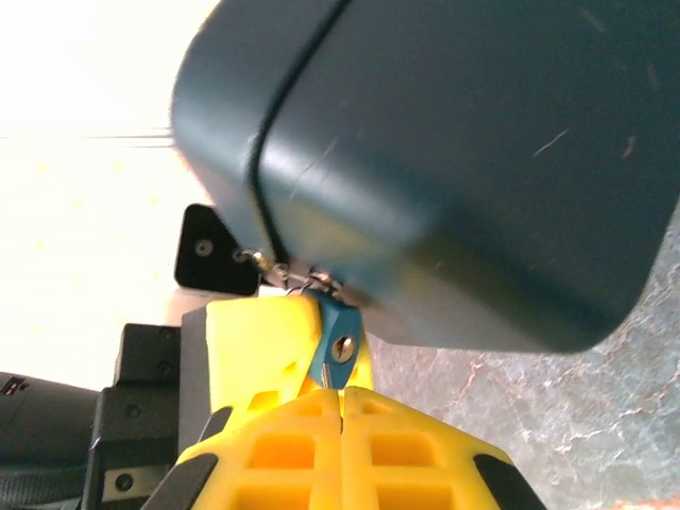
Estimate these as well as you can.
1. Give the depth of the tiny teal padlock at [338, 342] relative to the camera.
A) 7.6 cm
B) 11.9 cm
B
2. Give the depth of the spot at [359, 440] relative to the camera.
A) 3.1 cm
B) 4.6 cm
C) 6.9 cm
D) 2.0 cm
C
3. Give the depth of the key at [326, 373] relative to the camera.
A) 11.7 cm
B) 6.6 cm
A
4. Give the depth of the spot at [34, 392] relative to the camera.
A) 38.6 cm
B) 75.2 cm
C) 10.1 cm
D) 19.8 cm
D
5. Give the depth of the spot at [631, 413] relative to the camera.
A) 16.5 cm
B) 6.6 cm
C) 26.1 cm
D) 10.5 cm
A
